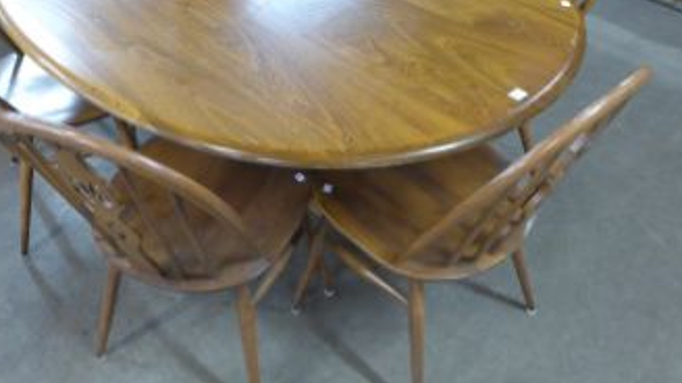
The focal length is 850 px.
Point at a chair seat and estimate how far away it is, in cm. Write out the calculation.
Location: (221, 244)
Opposite edges: (96, 236), (306, 205)
Size in pixels = √((306 - 96)² + (236 - 205)²) = 212 px
True size ≈ 37.7 cm
Depth = focal length × true size / size in pixels = 850 × 37.7 / 212 = 151.2 cm
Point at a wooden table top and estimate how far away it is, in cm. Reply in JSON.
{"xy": [287, 17], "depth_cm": 153.7}
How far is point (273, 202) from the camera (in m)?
1.523
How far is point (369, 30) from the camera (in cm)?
149.7
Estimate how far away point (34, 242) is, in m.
1.902
